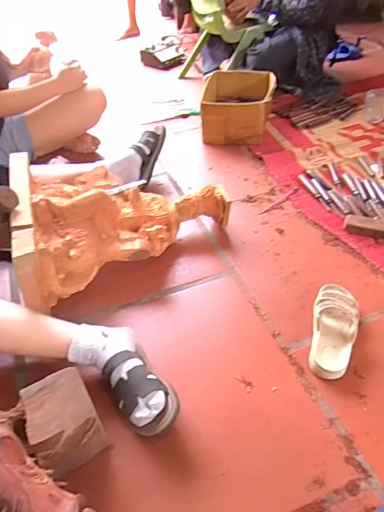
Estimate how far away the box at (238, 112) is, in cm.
152.4
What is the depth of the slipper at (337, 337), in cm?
84.6
